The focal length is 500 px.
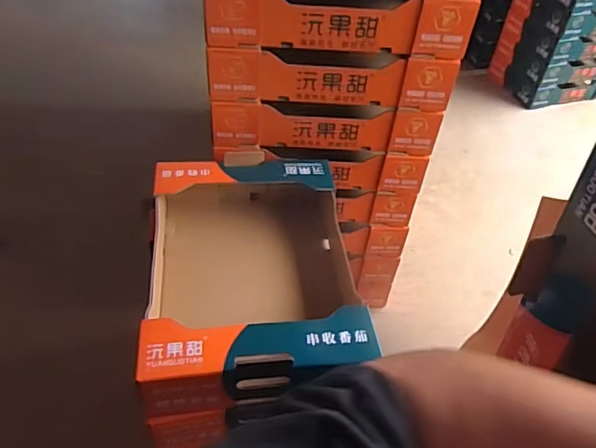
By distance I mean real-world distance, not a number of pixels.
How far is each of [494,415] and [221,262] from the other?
0.647m

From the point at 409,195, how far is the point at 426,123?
166 mm

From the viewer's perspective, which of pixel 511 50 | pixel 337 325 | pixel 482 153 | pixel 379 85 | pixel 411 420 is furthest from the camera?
pixel 511 50

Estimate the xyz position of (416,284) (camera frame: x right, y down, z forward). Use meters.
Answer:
(0.302, 0.154, 1.284)

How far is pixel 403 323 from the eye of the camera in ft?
3.946

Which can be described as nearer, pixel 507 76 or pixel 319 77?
pixel 319 77

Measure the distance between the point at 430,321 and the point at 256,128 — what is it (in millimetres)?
673

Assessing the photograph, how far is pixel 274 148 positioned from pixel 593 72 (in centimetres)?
161.7

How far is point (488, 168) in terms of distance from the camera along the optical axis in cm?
166.9

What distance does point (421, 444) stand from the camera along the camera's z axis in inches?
8.55

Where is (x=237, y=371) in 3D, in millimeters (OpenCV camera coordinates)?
(-70, 170, 580)

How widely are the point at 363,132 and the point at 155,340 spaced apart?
0.495m

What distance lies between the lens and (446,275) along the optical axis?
137.8 cm

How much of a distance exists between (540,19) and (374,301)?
127.0 centimetres

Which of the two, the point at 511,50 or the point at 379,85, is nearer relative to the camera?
the point at 379,85

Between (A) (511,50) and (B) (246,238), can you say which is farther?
(A) (511,50)

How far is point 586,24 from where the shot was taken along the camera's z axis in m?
1.666

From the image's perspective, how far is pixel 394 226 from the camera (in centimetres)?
103.2

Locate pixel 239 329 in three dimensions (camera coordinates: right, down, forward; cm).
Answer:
(-7.2, 13.0, 62.3)

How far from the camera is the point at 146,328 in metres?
0.606

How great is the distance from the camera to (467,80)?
2.102m

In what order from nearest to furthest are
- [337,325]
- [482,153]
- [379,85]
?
[337,325], [379,85], [482,153]

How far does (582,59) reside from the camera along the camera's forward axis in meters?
1.914
